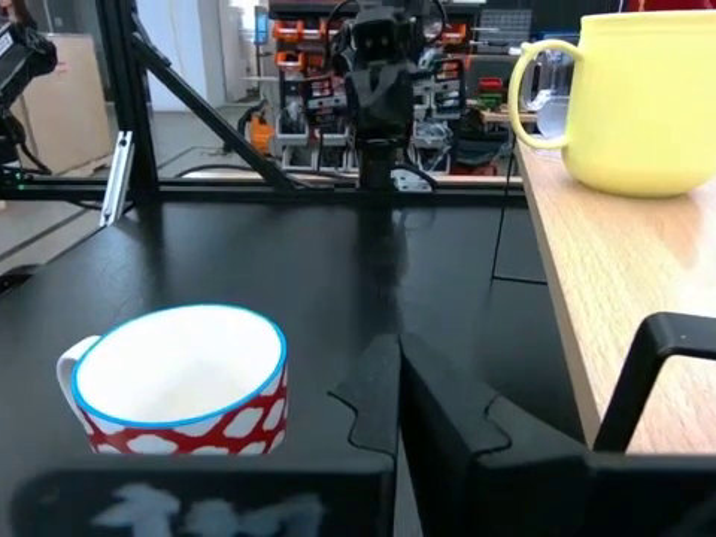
[request] Of the surface at (494,264) and the surface at (345,311), which is a longer way from the camera? Reply in plain English.
[reply] I'd go with the surface at (494,264).
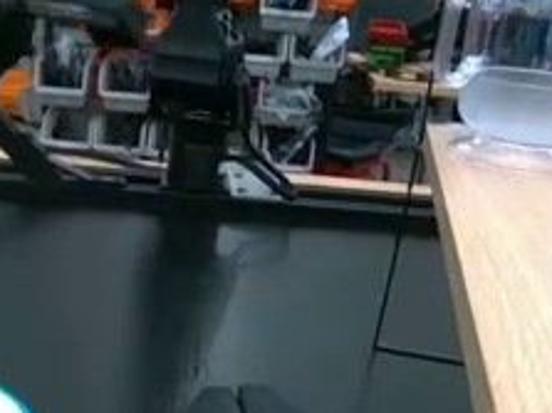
[request] Of the surface at (102,332) and the surface at (172,48), which is a longer way from the camera? Reply in plain English.
[reply] I'd go with the surface at (172,48).
